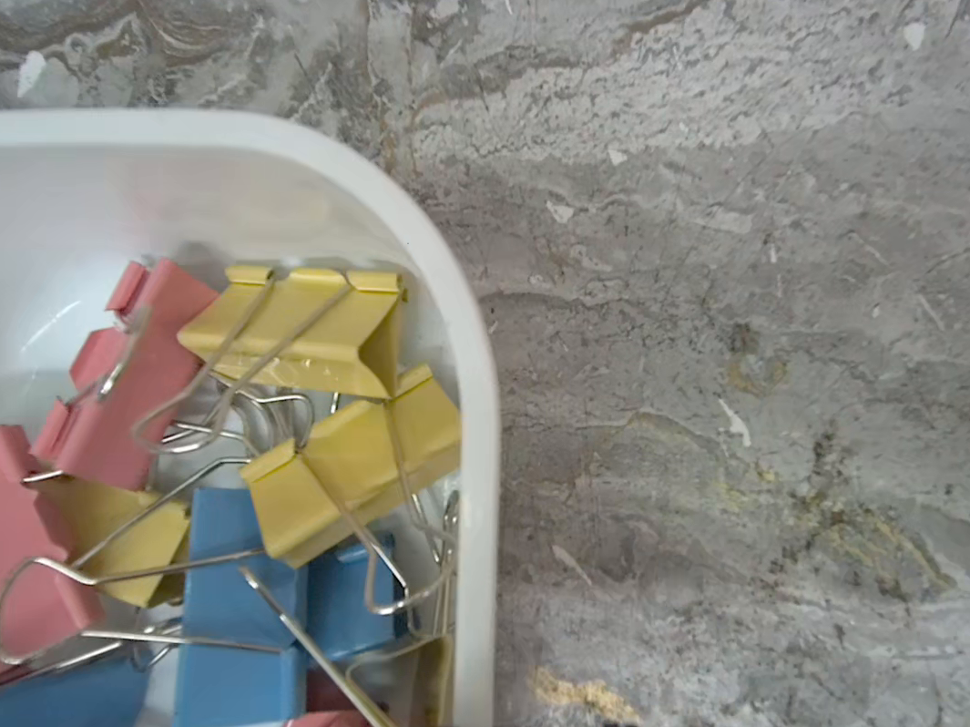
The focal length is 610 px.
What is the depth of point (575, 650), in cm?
16.4
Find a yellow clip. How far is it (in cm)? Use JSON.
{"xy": [343, 358], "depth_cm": 14.0}
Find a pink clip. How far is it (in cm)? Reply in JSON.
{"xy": [88, 442], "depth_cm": 14.1}
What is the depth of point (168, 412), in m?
0.15
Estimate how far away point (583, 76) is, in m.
0.16
